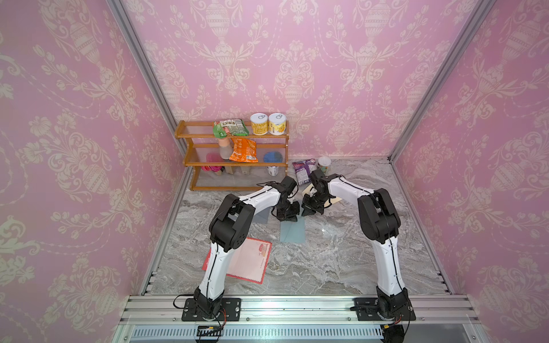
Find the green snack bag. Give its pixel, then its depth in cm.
(222, 129), 88.3 cm
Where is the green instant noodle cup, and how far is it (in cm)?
(324, 162), 111.6 cm
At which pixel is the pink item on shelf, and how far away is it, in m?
(210, 157), 1.050 m
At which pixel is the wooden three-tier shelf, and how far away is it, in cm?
(229, 144), 96.1 cm
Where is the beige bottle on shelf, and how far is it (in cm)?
(225, 144), 95.5 cm
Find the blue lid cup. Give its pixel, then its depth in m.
(272, 156), 1.085 m
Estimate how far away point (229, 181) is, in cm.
111.6
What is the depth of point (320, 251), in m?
0.89
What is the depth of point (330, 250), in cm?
89.1
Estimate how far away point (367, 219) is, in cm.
58.7
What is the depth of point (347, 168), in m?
1.18
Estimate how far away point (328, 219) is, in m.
0.98
